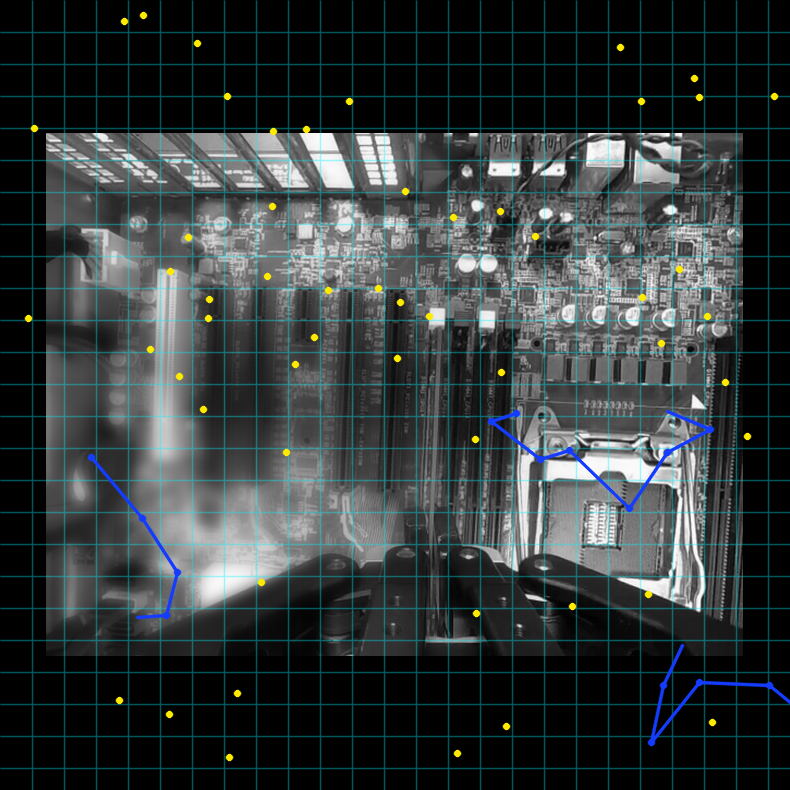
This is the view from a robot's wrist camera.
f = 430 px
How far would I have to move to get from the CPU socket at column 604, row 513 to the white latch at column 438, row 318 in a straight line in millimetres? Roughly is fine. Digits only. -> 113
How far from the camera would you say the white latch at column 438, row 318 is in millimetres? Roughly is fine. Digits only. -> 176
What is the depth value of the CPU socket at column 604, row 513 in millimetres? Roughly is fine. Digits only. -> 188
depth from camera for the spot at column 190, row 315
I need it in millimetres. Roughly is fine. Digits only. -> 199
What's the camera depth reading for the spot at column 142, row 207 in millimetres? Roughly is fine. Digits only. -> 203
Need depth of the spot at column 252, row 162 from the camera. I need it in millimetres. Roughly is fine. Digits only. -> 170
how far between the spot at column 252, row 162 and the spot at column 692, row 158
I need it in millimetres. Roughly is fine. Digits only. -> 180
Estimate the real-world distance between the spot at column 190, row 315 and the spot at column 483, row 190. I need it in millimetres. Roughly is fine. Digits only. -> 145
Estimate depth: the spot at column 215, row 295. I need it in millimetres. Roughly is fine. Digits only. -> 192
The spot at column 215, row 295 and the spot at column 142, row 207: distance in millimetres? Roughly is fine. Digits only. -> 61
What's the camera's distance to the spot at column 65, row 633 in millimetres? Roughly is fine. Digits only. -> 202
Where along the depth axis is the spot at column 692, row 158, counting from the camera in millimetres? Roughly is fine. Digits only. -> 176
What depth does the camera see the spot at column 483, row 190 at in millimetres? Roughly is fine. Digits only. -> 189
